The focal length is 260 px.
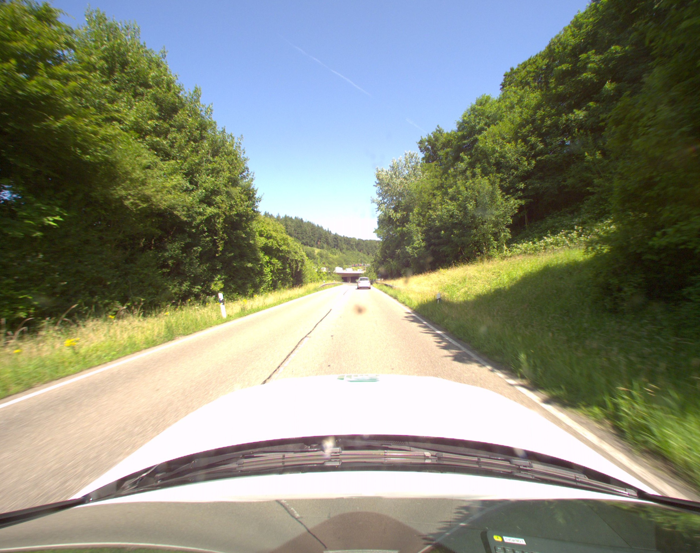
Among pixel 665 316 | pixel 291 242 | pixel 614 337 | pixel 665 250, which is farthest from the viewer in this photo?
pixel 291 242

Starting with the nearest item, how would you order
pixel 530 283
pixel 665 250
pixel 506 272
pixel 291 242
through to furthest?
pixel 665 250 < pixel 530 283 < pixel 506 272 < pixel 291 242

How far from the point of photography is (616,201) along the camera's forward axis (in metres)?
6.02

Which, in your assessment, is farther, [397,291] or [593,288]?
[397,291]

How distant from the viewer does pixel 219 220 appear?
38.1 feet

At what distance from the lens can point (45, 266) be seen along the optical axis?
19.6 feet

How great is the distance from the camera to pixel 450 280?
18.7m

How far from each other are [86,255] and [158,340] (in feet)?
11.3

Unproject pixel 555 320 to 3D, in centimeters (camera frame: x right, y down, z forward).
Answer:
(517, 117, 675)

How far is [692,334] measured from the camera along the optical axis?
444 cm

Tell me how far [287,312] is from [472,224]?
20690 millimetres

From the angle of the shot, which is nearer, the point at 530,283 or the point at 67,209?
the point at 67,209

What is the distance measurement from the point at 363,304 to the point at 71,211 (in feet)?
37.1

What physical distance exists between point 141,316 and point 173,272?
2.44 metres

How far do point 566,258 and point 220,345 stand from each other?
12.7 meters

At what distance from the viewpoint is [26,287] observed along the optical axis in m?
5.74

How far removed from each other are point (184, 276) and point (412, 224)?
31.3 meters

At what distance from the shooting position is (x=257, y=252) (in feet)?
58.6

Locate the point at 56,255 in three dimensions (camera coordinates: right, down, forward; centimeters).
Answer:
(-751, -49, 660)

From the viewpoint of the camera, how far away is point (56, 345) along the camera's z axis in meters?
5.38

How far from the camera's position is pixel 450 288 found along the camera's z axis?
16.2 meters

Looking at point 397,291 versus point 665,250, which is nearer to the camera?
point 665,250

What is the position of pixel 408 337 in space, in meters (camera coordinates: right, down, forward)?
(1.33, 1.54, 6.56)
